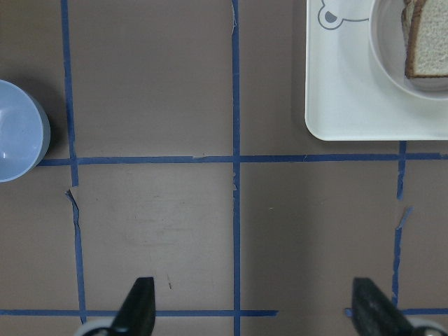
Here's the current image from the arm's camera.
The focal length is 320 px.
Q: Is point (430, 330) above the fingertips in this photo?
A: no
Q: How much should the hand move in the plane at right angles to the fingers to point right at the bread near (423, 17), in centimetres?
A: 23.8 cm right and 22.2 cm up
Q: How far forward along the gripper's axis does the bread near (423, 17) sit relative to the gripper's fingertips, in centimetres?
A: roughly 28.0 cm
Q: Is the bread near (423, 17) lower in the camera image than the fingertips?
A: no
